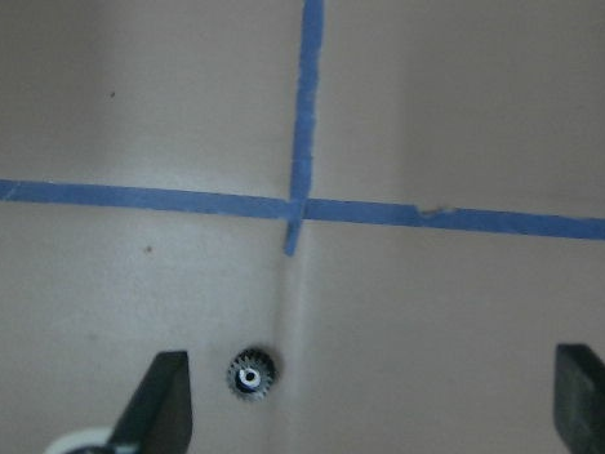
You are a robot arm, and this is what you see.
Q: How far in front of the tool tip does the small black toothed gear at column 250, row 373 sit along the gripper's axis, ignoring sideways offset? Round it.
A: 0.12 m.
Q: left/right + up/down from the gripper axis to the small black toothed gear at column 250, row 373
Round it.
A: 0.05 m left / 0.06 m down.
